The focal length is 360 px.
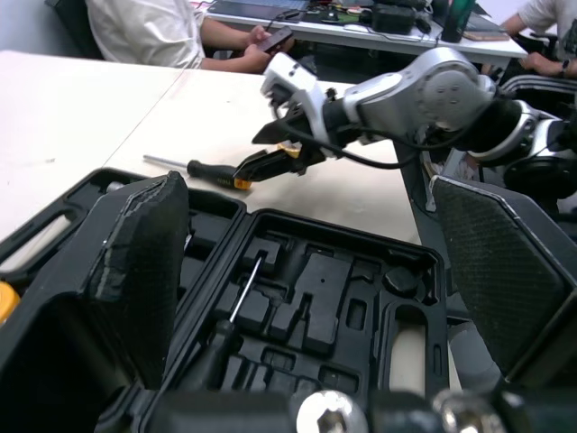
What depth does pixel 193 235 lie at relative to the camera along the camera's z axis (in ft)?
1.102

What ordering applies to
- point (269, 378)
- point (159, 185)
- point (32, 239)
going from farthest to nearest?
point (32, 239) → point (269, 378) → point (159, 185)

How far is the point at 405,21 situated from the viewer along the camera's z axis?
3.376 feet

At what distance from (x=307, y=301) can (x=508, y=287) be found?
0.791 feet

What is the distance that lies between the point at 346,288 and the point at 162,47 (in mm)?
900

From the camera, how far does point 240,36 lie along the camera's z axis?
42.19 inches

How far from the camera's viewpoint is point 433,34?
41.59 inches

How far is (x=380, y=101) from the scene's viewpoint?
31.1 centimetres

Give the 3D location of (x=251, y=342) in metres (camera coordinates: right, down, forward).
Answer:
(-0.028, 0.095, 0.265)

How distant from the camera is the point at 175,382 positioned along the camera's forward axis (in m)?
0.229

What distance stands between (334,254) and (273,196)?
0.123m

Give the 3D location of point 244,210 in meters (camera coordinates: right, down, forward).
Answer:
(-0.046, -0.005, 0.364)

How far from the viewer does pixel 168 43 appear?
93.3cm

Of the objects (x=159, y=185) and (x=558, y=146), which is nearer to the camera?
(x=159, y=185)

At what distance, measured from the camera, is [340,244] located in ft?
1.152

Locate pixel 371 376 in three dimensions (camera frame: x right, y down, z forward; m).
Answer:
(0.059, 0.116, 0.254)

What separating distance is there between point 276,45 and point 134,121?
23.69 inches

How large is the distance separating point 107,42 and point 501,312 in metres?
1.138

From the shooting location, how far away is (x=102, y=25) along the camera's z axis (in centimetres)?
92.4

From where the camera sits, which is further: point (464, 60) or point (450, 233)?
point (464, 60)

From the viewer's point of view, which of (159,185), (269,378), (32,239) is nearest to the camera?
(159,185)

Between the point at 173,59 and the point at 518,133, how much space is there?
89.8 cm

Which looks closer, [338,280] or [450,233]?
[450,233]
